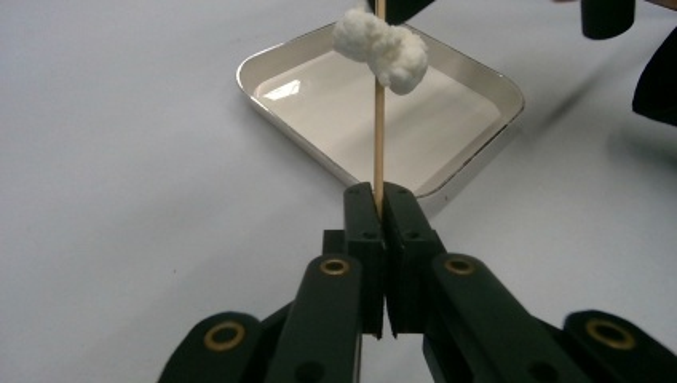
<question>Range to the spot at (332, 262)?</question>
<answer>7.2 cm</answer>
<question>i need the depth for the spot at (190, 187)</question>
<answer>18.3 cm</answer>
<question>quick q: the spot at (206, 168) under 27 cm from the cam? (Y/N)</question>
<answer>Y</answer>
